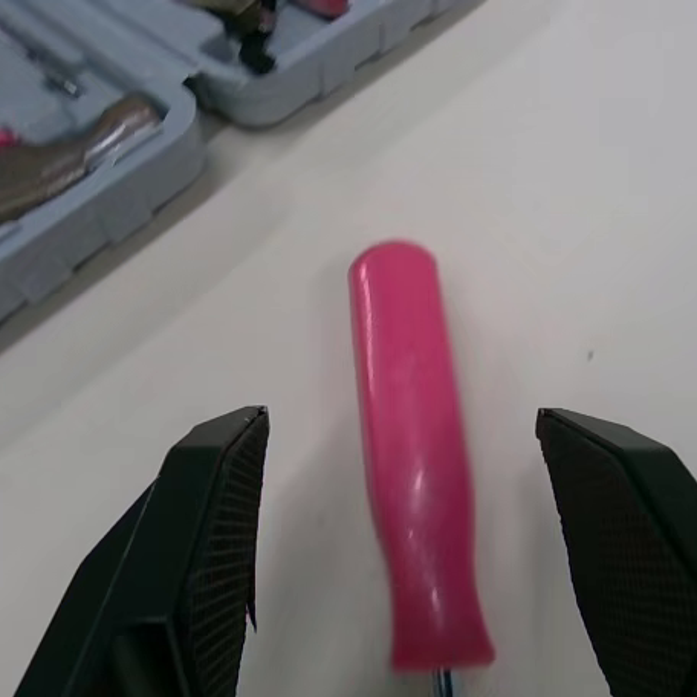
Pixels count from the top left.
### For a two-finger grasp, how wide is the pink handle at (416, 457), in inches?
I'd put it at 0.8 in.

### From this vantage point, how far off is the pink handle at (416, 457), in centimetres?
11.5 cm.

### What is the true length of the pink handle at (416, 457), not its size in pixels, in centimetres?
Maybe 8.7 cm.

